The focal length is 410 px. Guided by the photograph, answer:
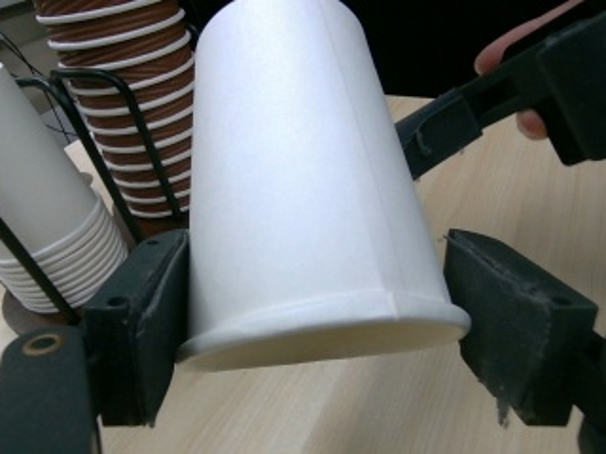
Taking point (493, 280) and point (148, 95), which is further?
point (148, 95)

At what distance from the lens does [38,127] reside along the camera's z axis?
0.696 feet

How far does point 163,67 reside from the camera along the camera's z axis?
25.3cm

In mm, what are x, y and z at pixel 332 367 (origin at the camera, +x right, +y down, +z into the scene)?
(15, 73, 213)

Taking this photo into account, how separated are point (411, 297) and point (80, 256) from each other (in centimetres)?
23.0

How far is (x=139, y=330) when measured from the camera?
6.4cm

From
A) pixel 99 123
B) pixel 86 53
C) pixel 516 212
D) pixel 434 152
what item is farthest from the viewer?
pixel 516 212

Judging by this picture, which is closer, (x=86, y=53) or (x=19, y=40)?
(x=86, y=53)

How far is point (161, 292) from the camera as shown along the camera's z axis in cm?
7.2

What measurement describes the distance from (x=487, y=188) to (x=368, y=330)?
281 mm

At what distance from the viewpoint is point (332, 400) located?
0.656 ft

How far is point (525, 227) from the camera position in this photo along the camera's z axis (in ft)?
0.900

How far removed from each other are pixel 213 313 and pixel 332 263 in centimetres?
2.3

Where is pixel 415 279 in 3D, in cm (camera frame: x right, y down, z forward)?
(1.8, 0.8, 6.8)

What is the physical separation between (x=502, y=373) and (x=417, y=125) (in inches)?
4.54

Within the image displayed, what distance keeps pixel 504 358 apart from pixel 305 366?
0.511 ft

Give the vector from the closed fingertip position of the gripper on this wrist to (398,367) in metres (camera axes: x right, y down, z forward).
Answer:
(0.044, 0.064, 0.096)

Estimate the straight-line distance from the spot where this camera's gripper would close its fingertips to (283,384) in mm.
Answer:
121

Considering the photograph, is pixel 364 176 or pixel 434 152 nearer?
pixel 364 176

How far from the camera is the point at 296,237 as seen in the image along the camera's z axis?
0.218 ft

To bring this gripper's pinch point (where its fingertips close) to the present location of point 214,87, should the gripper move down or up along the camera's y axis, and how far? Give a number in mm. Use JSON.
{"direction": "up", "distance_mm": 38}

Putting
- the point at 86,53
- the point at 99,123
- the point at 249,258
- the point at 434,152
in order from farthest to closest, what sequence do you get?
the point at 99,123
the point at 86,53
the point at 434,152
the point at 249,258

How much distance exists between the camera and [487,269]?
0.248ft

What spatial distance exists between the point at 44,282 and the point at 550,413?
0.234 m

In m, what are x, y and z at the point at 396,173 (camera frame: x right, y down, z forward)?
(0.018, -0.010, 0.080)

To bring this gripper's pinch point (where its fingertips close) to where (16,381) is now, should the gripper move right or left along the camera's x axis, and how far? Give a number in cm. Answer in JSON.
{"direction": "left", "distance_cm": 4.3}

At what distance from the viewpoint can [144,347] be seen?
0.213ft
